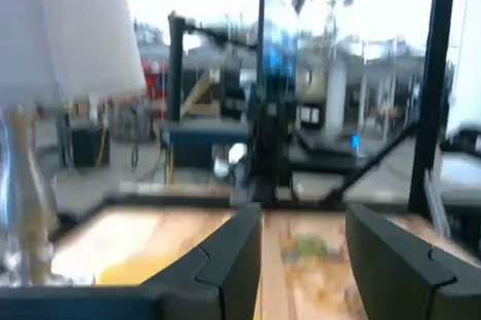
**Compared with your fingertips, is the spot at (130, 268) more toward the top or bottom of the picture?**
Bottom

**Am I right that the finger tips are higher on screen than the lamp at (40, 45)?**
No

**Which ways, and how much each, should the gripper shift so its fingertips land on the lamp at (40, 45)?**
Left 20.2 cm, up 5.2 cm, forward 18.7 cm

